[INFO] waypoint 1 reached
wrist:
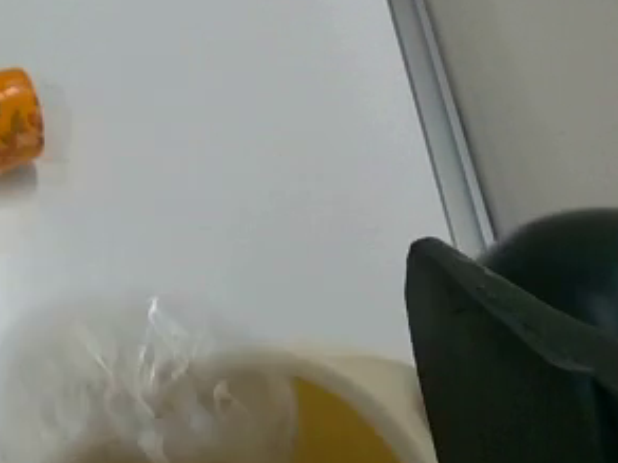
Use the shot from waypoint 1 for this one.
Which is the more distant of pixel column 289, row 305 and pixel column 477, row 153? Pixel column 477, row 153
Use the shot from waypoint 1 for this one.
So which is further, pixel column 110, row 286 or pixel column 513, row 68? Pixel column 513, row 68
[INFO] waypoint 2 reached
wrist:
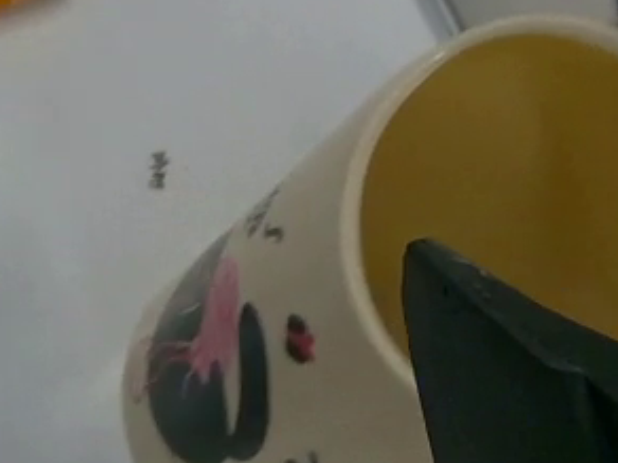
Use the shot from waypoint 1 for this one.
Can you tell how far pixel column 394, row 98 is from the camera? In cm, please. 75.2 cm
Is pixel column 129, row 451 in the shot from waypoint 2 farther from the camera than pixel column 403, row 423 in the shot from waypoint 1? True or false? True
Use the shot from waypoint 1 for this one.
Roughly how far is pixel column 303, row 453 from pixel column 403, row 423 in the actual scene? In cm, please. 4.0 cm
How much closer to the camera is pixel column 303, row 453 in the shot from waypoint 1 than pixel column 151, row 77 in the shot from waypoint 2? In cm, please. 37.4 cm
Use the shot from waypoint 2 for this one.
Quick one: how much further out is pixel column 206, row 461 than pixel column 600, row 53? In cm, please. 11.1 cm
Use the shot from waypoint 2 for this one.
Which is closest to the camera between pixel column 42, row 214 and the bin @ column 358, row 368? The bin @ column 358, row 368
